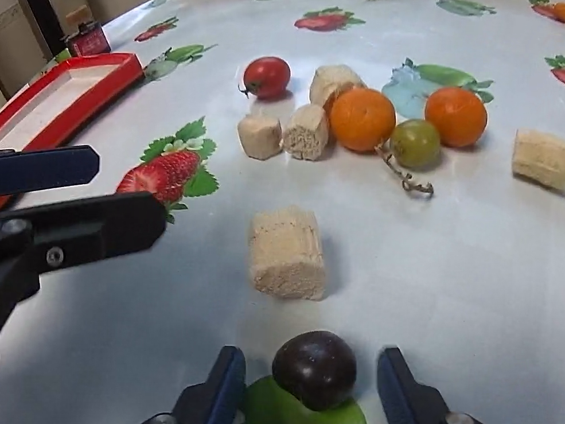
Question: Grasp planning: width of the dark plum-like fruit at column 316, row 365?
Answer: about 2.8 cm

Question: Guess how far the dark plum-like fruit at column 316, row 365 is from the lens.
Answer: about 10.9 cm

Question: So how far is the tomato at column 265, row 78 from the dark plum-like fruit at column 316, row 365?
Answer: about 18.9 cm

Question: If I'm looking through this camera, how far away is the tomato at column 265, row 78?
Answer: about 21.0 cm

